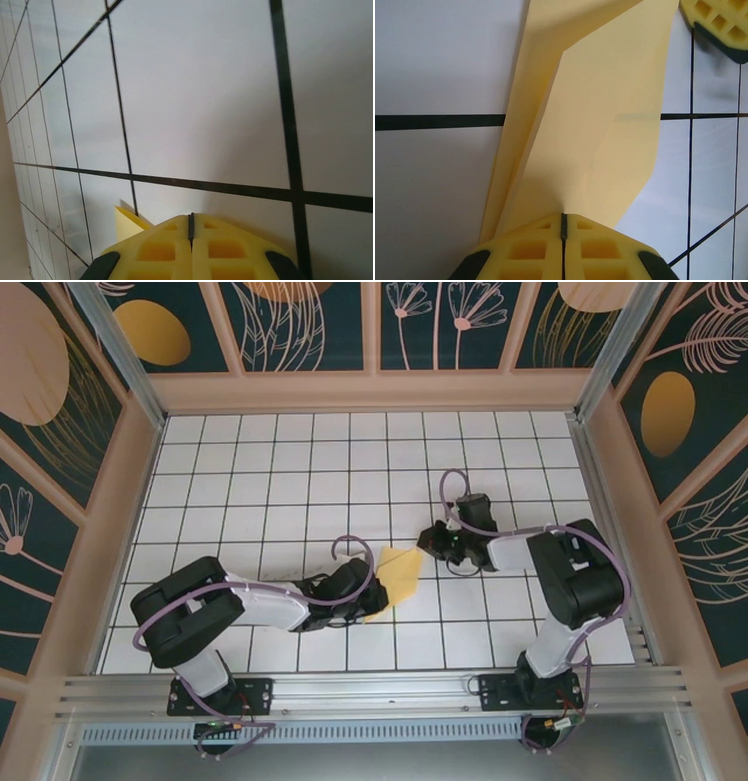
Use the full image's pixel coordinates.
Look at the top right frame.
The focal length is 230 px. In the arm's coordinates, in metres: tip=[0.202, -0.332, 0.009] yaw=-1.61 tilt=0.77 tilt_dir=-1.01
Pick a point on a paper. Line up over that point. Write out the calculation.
Paper: pixel (596, 128)
Spot straight below the gripper: (559, 223)
Error right in the picture ≈ 0.016 m
Error up in the picture ≈ 0.039 m
Picture right, in the arm's axes = (cos(yaw), sin(yaw)) = (cos(-1.61), sin(-1.61)) = (-0.039, -0.999)
Picture up, in the arm's axes = (-sin(yaw), cos(yaw)) = (0.999, -0.039)
Move = error right * picture right + error up * picture up = 0.016 * (-0.039, -0.999) + 0.039 * (0.999, -0.039) = (0.038, -0.018) m
New position = tip + move = (0.202, -0.332) + (0.038, -0.018) = (0.240, -0.350) m
Distance to move = sqrt(0.038^2 + (-0.018)^2) = 0.042 m
Lined up before moving (within 0.02 m)? 0.042 >= 0.02, so no
